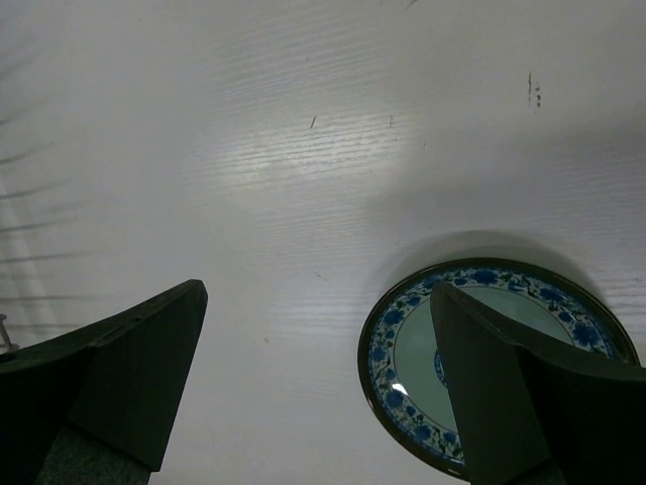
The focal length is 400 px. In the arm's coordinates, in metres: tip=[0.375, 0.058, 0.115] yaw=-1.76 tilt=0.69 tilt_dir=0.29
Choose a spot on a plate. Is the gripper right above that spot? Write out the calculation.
Plate: at (400, 361)
Going straight down, the gripper lands at: (381, 230)
Offset right in the image ≈ 0.015 m
Offset up in the image ≈ -0.086 m
Image right, in the arm's axes = (cos(yaw), sin(yaw)) = (cos(-1.76), sin(-1.76)) = (-0.188, -0.982)
Image up, in the arm's axes = (-sin(yaw), cos(yaw)) = (0.982, -0.188)
Move = offset right × image right + offset up × image up = 0.015 × (-0.188, -0.982) + (-0.086) × (0.982, -0.188) = (-0.087, 0.001) m
Goal = tip + move = (0.375, 0.058) + (-0.087, 0.001) = (0.288, 0.059) m
Distance to move = √((-0.087)² + 0.001²) = 0.087 m
Lined up (within 0.02 m)? 0.087 ≥ 0.02, so no
